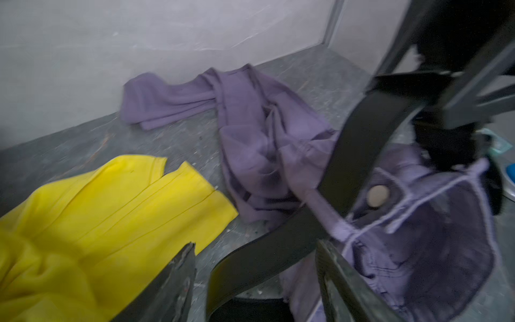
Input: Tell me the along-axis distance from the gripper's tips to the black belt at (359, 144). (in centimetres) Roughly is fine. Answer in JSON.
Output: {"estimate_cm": 5}
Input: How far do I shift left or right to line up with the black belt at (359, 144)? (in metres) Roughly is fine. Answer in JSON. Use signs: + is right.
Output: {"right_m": 0.07}
